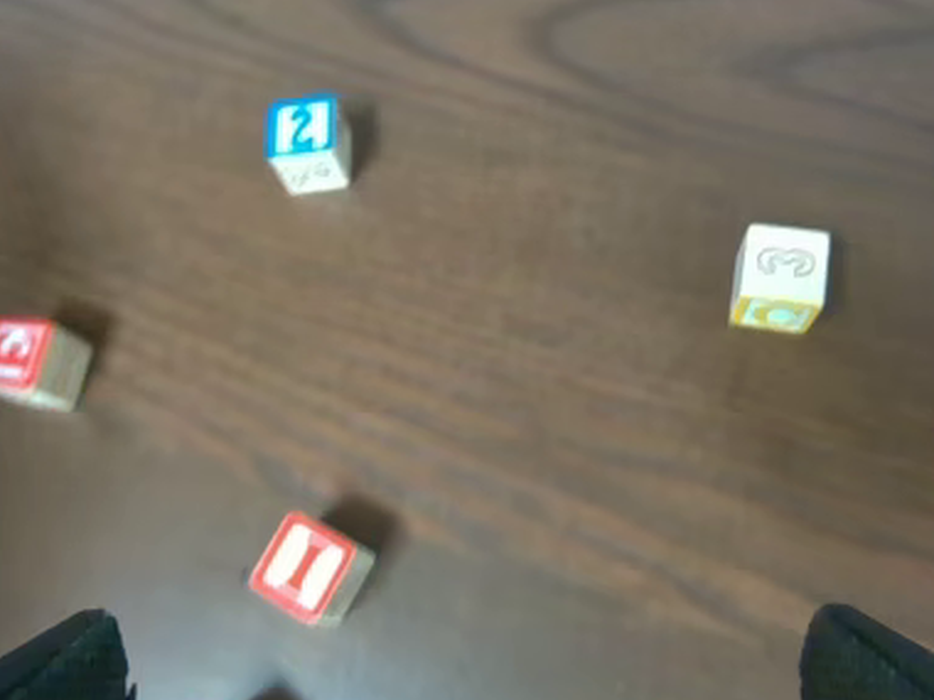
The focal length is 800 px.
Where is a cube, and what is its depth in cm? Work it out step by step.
Pixel: (785, 251)
Opposite edges: (775, 329), (787, 227)
Apparent size = √((787 − 775)² + (329 − 227)²) = 103 px
True size ≈ 3.9 cm
Distance from the camera = focal length × true size ÷ apparent size = 800 × 3.9 ÷ 103 = 30.3 cm
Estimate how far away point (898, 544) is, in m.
0.29
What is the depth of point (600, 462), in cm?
31.2
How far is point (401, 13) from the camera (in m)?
0.40
